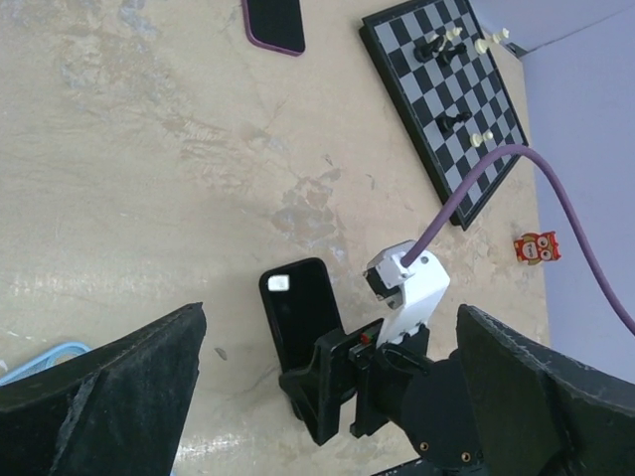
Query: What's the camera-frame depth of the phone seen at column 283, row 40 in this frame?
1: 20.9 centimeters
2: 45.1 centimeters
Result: 2
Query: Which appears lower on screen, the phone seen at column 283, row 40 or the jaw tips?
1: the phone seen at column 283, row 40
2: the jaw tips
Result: 2
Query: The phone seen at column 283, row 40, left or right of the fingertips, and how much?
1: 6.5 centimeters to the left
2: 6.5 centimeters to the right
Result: 1
